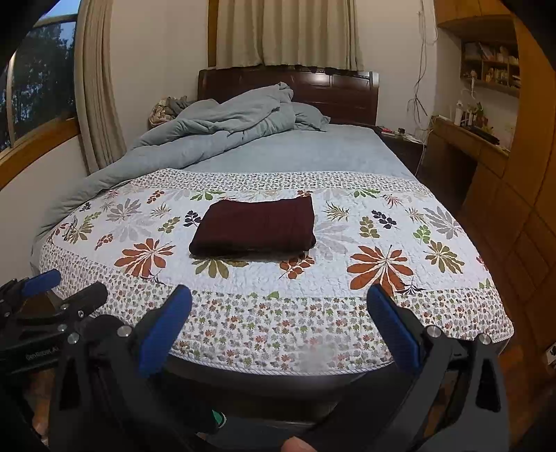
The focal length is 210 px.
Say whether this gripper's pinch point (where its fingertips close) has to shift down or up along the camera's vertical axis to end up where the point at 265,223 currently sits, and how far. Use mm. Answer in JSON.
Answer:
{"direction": "up", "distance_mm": 52}

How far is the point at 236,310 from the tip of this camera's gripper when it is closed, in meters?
0.32

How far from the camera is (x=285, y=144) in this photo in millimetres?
1302

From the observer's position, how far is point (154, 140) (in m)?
1.14

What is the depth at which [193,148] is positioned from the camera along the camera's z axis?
1.07 metres

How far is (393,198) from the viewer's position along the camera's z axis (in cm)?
79.1

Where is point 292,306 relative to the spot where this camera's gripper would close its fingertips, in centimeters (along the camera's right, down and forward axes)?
(2.7, 12.2, 29.7)

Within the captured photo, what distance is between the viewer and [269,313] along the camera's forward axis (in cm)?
41.2

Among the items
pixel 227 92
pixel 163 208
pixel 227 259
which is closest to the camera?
pixel 227 259

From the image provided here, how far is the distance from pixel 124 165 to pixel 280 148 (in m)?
0.88

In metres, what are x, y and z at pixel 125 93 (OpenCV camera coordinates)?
(-1.328, -1.190, 1.236)

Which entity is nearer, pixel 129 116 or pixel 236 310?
pixel 236 310

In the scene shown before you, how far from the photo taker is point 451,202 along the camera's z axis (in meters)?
1.66

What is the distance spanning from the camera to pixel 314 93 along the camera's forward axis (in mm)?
1816

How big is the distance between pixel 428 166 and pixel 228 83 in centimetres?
240.5

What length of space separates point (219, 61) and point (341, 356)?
8.069 ft

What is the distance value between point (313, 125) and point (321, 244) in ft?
4.48

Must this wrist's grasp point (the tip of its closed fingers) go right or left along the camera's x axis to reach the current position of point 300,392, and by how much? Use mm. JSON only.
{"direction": "right", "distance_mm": 44}

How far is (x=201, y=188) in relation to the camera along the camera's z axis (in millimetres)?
845

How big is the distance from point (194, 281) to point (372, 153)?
1.31 m

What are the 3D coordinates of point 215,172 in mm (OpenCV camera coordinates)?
(-301, -271, 978)

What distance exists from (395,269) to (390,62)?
232.5cm

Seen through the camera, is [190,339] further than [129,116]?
No

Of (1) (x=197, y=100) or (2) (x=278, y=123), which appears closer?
(2) (x=278, y=123)

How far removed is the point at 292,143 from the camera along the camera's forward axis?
1.32m

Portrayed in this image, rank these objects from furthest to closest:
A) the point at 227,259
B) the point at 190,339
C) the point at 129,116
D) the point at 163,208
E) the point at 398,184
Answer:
the point at 129,116
the point at 398,184
the point at 163,208
the point at 227,259
the point at 190,339

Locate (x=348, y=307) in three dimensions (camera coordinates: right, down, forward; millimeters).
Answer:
(148, 164, 418)
